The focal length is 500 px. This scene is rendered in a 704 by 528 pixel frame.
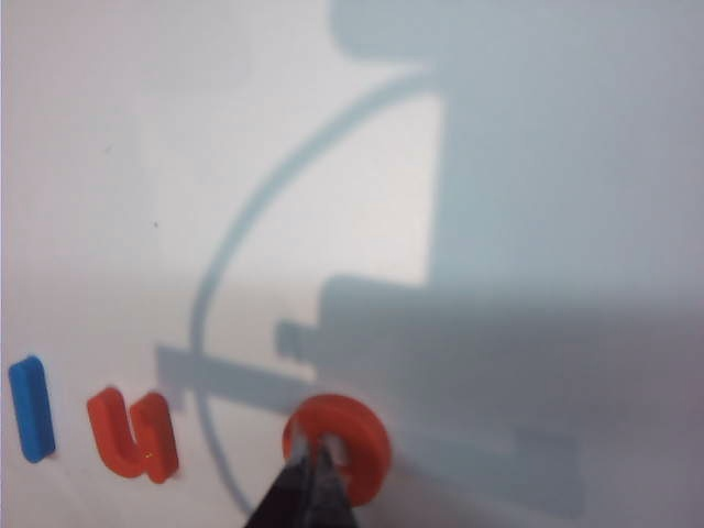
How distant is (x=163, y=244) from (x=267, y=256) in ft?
0.092

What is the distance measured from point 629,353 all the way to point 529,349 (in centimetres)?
1.7

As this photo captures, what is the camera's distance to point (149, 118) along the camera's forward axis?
0.368 ft

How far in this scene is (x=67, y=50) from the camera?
0.115 m

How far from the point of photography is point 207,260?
0.381ft

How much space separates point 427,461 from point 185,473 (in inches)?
2.69

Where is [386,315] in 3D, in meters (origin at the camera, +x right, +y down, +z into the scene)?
(0.006, 0.011, 0.104)

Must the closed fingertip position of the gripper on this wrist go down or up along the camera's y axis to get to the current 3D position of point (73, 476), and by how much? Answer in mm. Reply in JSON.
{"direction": "down", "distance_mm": 28}

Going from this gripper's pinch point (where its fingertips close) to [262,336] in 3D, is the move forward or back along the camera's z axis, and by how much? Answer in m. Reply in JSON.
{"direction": "forward", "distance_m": 0.020}

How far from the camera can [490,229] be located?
9.3 centimetres

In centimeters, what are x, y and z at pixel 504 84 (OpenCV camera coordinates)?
(2.5, -3.1, 8.6)

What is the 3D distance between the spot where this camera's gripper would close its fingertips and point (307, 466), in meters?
0.002

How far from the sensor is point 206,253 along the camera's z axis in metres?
0.116

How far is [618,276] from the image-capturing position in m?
0.087

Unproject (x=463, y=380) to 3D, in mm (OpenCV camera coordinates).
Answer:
(21, 24, 102)

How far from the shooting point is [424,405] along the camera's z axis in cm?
10.6

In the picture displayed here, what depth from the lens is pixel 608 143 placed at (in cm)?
8.3

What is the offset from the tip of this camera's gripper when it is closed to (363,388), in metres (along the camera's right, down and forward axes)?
(0.010, -0.009, 0.014)

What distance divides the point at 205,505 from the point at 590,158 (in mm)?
126

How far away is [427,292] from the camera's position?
10.0 cm

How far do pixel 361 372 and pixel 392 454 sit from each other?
2.0cm

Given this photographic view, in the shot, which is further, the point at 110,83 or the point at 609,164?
the point at 110,83

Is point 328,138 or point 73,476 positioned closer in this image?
point 328,138

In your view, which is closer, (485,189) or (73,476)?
(485,189)

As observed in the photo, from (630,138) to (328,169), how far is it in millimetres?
54

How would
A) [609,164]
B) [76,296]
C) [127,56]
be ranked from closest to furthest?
[609,164], [127,56], [76,296]

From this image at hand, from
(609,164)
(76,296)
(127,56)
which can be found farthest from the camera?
(76,296)
